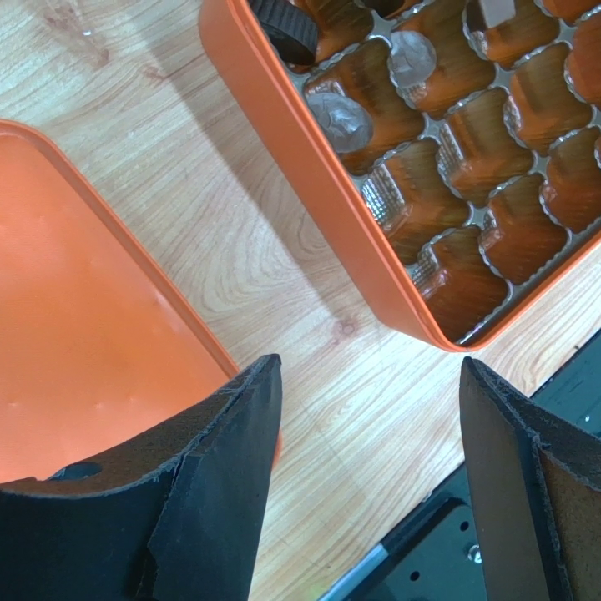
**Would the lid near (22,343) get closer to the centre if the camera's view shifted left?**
yes

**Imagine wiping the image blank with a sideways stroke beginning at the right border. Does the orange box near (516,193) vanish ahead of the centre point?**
yes

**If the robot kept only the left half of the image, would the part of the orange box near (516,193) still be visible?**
no

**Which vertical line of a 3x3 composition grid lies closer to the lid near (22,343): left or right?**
left

